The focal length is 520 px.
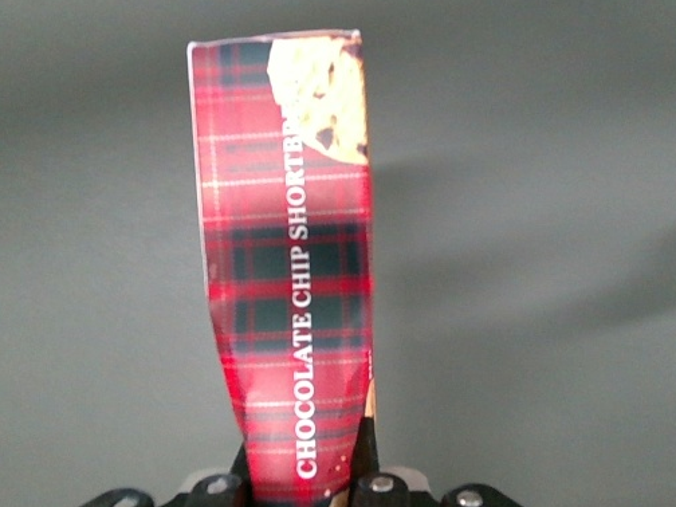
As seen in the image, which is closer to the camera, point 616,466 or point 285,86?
point 285,86

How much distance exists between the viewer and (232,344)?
0.11 metres

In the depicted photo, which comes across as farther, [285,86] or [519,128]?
[519,128]

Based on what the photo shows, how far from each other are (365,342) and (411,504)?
0.121ft

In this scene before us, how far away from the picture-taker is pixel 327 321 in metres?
0.11

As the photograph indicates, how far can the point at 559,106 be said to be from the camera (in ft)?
1.03

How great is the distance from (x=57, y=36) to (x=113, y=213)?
0.12 meters

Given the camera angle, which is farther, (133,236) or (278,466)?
(133,236)

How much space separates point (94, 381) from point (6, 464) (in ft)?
0.27

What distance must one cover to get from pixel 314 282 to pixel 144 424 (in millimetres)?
275

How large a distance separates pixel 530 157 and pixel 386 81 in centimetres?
9.9

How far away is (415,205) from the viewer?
0.32 metres

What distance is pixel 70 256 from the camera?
331 mm

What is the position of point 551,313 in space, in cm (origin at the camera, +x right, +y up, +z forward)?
(13.4, -3.8, 32.3)

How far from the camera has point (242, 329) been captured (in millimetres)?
114

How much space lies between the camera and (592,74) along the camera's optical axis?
1.025 ft

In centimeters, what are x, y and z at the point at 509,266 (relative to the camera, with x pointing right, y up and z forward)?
(10.6, -0.8, 32.2)

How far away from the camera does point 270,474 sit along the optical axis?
0.12m

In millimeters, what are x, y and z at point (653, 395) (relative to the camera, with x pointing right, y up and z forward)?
(201, -90, 324)

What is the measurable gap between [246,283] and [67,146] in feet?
0.90

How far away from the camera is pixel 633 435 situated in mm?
325
